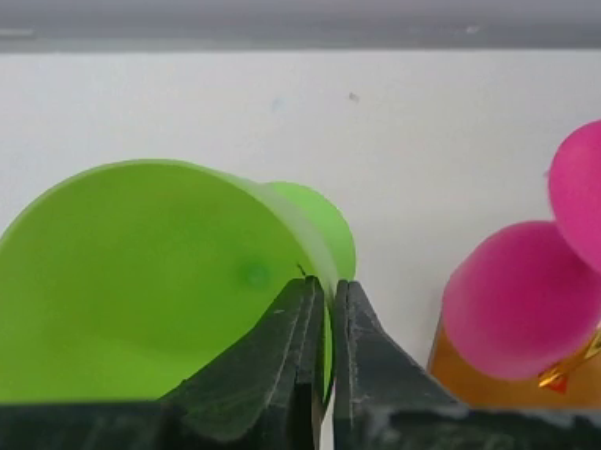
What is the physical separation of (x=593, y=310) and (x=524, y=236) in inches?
2.06

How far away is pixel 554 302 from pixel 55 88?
1.764ft

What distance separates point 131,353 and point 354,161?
481 millimetres

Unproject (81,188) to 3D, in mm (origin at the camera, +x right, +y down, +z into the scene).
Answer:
(-53, -9, 154)

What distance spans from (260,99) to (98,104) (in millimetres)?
163

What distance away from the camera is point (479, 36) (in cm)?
76.0

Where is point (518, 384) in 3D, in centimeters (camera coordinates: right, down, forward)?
(18.7, 13.7, 51.3)

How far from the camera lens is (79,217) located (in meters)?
0.159

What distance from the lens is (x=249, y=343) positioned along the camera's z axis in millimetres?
100

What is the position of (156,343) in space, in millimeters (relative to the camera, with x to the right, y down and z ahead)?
(-41, 34, 182)

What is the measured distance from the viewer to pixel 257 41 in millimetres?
714

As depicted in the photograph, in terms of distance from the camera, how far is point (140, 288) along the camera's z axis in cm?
17.8

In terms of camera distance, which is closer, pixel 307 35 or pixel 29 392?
pixel 29 392

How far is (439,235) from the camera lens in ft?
1.971

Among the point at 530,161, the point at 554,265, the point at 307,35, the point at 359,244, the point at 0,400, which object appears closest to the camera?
the point at 0,400

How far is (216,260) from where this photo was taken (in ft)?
0.616

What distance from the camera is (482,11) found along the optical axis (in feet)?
2.444

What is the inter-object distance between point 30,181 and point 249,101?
0.226 meters

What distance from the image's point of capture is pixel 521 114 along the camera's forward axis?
69.5cm

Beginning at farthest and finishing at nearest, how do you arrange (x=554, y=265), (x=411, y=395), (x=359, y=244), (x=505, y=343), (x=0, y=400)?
1. (x=359, y=244)
2. (x=505, y=343)
3. (x=554, y=265)
4. (x=0, y=400)
5. (x=411, y=395)

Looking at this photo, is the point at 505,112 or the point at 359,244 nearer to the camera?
the point at 359,244

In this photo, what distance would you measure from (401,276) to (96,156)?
0.313 m

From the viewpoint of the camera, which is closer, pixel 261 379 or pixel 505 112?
pixel 261 379
